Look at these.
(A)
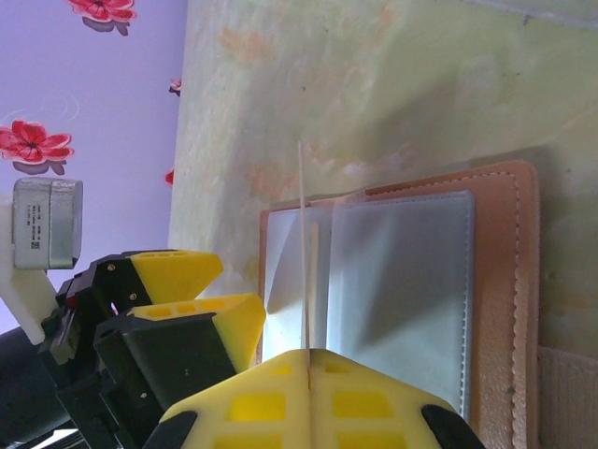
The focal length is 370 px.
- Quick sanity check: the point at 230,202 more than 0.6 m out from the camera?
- No
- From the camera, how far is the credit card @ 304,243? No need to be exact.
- Approximately 0.16 m.
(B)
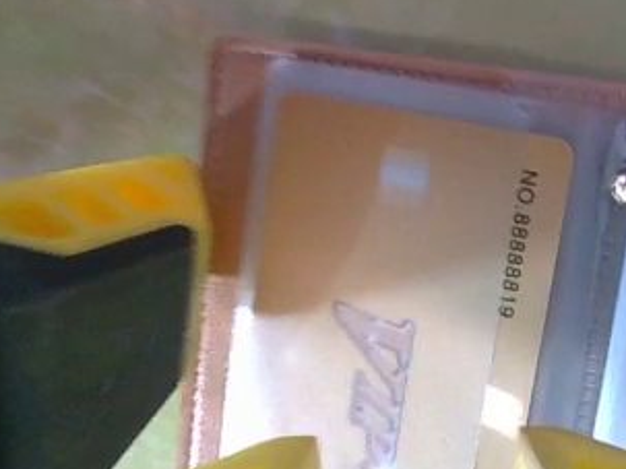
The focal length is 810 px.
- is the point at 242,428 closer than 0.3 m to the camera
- Yes
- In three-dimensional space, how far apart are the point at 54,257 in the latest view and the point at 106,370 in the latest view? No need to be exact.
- The distance is about 0.02 m.
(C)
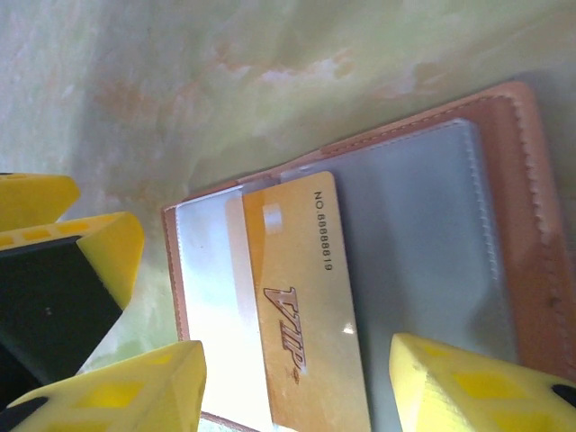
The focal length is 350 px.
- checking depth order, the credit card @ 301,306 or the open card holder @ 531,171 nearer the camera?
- It looks like the open card holder is nearer.
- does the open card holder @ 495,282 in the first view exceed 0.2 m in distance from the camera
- No
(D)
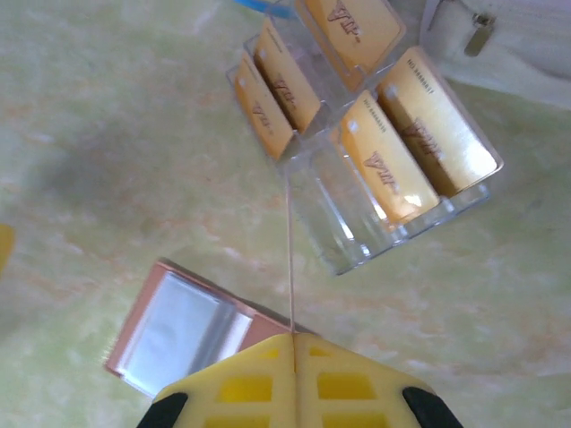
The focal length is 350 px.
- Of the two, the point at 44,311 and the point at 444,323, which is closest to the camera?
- The point at 444,323 is nearer.
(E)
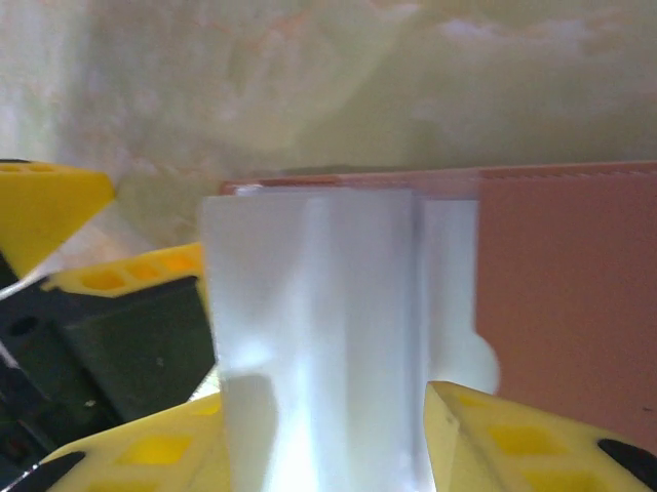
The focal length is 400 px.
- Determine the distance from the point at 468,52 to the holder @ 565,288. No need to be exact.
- 0.06 m or so.
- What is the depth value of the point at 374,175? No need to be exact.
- I'd say 0.12 m.
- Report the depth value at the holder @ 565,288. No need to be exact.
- Around 0.09 m.
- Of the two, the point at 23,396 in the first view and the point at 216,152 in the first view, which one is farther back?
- I think the point at 216,152 in the first view.
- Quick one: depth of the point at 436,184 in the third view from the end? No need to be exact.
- Looks like 0.10 m.
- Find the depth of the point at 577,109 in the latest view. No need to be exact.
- It's about 0.09 m away.
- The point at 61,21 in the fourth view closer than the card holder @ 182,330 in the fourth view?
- No
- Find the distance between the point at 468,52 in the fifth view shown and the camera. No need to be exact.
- The point at 468,52 in the fifth view shown sits about 0.10 m away.
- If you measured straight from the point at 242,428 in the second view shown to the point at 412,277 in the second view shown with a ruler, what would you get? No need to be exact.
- I get 0.05 m.
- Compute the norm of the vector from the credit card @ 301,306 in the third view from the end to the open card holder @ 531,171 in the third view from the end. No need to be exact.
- About 0.08 m, straight-line.
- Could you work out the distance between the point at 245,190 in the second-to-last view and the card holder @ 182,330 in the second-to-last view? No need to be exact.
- 0.13 m or so.
